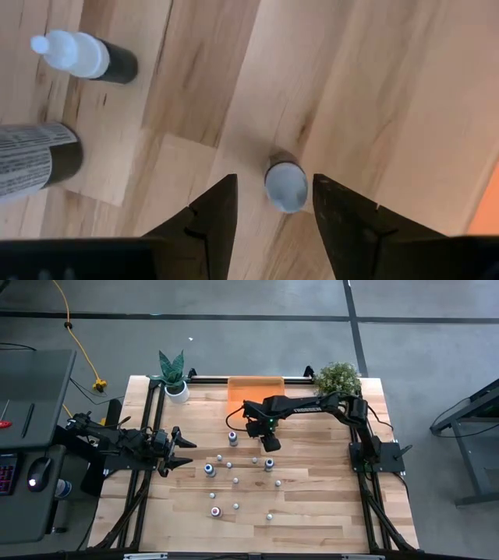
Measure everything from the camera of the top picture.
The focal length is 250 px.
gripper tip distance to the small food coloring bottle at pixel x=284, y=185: 0.8 cm
